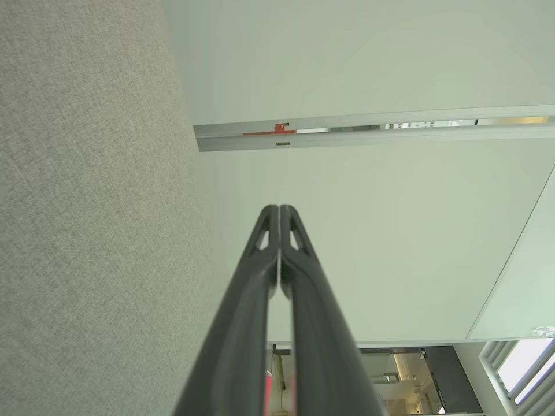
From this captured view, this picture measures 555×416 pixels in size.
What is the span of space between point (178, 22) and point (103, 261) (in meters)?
0.596

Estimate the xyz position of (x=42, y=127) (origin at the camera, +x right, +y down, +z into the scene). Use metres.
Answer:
(-0.139, -0.048, 0.158)

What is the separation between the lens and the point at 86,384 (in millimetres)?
192

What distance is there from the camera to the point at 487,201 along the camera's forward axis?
82.2cm

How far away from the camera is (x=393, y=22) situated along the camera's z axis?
58.3 centimetres

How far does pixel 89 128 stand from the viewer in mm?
194

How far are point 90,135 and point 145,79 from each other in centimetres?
10.9

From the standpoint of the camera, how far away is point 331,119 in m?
0.710

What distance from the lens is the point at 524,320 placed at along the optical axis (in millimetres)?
1113

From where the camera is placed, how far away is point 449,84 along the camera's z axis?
0.648 m

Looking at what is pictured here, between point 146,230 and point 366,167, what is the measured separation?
25.52 inches

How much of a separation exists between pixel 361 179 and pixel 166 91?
0.611m

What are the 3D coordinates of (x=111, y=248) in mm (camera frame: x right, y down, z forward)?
(-130, 31, 216)

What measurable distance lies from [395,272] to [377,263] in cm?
8.1

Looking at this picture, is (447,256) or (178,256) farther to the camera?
(447,256)

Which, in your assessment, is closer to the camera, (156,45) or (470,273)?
(156,45)

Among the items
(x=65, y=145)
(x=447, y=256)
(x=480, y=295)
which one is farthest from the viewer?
(x=480, y=295)

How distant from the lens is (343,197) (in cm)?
83.8

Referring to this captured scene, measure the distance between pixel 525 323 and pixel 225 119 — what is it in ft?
4.559

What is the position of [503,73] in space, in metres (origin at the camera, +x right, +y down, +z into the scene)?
(0.518, -0.309, 0.625)

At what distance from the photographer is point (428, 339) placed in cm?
122.1

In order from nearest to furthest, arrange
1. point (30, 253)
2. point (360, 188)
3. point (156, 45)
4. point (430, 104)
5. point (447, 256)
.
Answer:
1. point (30, 253)
2. point (156, 45)
3. point (430, 104)
4. point (360, 188)
5. point (447, 256)

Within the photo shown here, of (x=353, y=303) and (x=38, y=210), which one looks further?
(x=353, y=303)
